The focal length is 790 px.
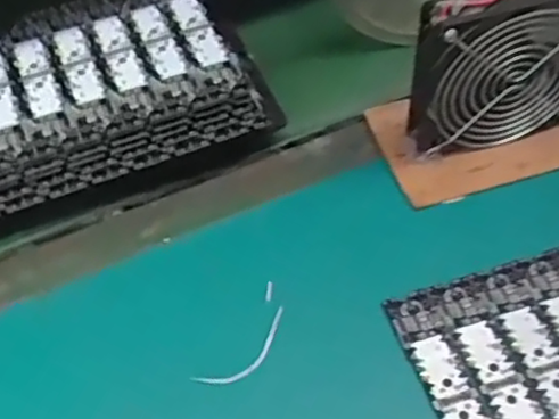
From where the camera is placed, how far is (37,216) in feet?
1.875

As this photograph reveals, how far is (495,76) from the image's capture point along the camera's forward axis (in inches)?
20.36

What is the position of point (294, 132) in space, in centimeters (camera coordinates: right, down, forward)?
(1.1, -6.0, 61.1)

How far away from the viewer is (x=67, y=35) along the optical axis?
0.579 m

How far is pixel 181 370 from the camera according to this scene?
1.700 feet

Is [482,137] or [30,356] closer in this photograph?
[30,356]

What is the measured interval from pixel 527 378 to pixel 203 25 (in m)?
0.331

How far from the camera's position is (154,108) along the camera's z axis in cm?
52.6

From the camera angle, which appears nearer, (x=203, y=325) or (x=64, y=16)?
(x=203, y=325)

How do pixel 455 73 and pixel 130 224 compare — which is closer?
pixel 455 73

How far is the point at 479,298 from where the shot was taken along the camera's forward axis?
19.33 inches

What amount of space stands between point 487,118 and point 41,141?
30.4 centimetres

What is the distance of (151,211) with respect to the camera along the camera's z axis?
564 mm

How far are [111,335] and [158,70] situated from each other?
0.185 metres

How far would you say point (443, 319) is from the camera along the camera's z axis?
1.584 ft

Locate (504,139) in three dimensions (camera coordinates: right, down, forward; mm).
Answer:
(163, -51, 569)

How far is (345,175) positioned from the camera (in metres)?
0.556

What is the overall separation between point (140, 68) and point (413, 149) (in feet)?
0.663

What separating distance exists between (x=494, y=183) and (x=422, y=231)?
0.212 feet

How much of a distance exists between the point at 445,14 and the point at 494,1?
0.034 metres

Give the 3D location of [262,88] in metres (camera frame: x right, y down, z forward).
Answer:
(-0.013, -0.095, 0.615)
